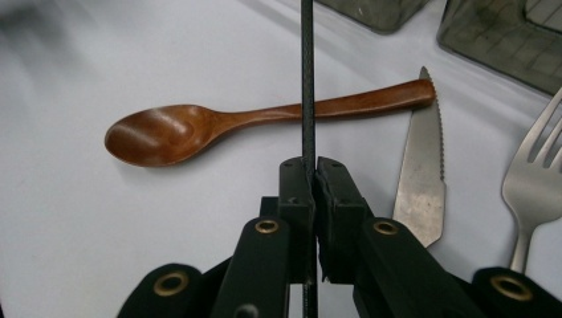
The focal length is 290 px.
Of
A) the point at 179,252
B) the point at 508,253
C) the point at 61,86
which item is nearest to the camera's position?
the point at 508,253

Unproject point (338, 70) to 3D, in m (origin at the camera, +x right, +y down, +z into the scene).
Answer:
(0.036, -0.054, 0.174)

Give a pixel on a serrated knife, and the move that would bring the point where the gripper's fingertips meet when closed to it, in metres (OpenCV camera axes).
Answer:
(420, 179), offset (0.057, 0.001, 0.022)

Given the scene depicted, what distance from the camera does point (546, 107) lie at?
12.9cm

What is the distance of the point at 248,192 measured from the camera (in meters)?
0.15

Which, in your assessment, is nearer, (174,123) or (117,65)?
(174,123)

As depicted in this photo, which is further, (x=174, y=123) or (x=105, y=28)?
(x=105, y=28)

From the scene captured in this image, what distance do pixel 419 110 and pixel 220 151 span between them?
0.363 feet

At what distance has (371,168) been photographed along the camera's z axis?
0.468ft

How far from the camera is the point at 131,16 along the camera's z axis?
252mm

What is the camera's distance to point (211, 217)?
0.491 feet

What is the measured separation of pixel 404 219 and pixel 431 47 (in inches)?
4.15

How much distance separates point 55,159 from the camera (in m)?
0.19

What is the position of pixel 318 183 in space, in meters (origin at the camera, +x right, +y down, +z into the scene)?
(0.012, 0.007, 0.090)

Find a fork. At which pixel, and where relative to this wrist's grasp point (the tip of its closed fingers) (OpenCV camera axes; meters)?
(537, 179), offset (0.101, 0.000, 0.010)

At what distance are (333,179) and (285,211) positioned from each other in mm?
20

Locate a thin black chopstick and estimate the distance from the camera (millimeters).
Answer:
(306, 80), 114 millimeters

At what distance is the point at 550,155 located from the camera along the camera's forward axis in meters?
0.13

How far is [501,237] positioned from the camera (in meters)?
0.12

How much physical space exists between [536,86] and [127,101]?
0.24 m
